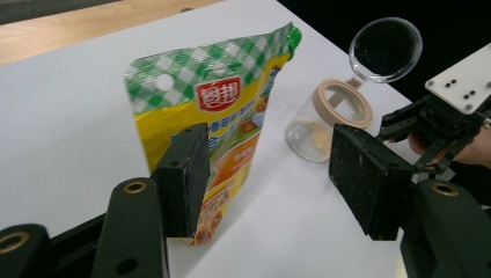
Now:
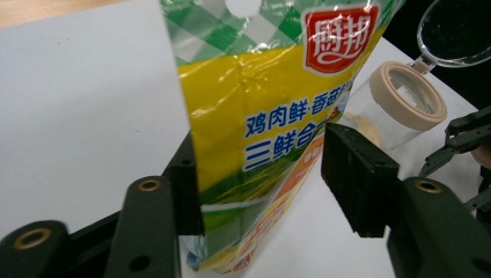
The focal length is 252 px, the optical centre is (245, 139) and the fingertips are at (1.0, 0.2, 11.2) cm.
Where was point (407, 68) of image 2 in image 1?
[343, 85]
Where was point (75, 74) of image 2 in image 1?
[73, 97]
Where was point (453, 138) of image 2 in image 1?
[383, 129]
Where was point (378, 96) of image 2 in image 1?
[317, 109]
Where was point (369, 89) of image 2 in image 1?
[312, 104]
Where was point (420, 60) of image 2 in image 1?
[356, 77]
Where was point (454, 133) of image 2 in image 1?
[384, 125]
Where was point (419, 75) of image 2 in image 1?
[354, 90]
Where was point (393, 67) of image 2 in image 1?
[331, 84]
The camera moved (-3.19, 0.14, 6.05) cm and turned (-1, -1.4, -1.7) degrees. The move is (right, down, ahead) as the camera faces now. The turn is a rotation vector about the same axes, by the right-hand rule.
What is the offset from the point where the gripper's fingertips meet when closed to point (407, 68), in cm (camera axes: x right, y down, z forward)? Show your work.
Same point in image 1: (343, 85)
Lens distortion: small
Without the rotation = (343, 85) rotated by (1, 1.4, 1.7) degrees = (352, 83)
Shift in x = 352 − 407 = -55 px
Pixels from centre = 352 − 245 = 107 px
Depth = (focal length × move right − pixels from centre × move ahead) / shift = (252 × (-3.19) − 107 × 6.05) / (-55) = (-803.88 − 647.35) / (-55) = -1451.23 / (-55) = 26.4 cm
Right of the camera = (x − centre x) × depth / focal length = (407 − 245) × 26.4 / 252 = 17.0 cm
Down from the camera = (y − centre y) × depth / focal length = (68 − 139) × 26.4 / 252 = -7.4 cm
Offset = (right, down, depth) − fingertips = (17.0, -7.4, 26.4) − (1.0, 0.2, 11.2) = (16.0, -7.6, 15.2) cm
Would the fingertips close on that exact spot? no
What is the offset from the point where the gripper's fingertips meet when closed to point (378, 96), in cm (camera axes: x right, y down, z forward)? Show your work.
Same point in image 1: (317, 109)
Lens distortion: small
Without the rotation = (317, 109) rotated by (1, 1.4, 1.7) degrees = (325, 107)
Shift in x = 325 − 378 = -53 px
Pixels from centre = 325 − 245 = 80 px
Depth = (focal length × move right − pixels from centre × move ahead) / shift = (252 × (-3.19) − 80 × 6.05) / (-53) = (-803.88 − 484) / (-53) = -1287.88 / (-53) = 24.3 cm
Right of the camera = (x − centre x) × depth / focal length = (378 − 245) × 24.3 / 252 = 12.8 cm
Down from the camera = (y − centre y) × depth / focal length = (96 − 139) × 24.3 / 252 = -4.1 cm
Offset = (right, down, depth) − fingertips = (12.8, -4.1, 24.3) − (1.0, 0.2, 11.2) = (11.8, -4.3, 13.1) cm
Would the fingertips close on that exact spot? no
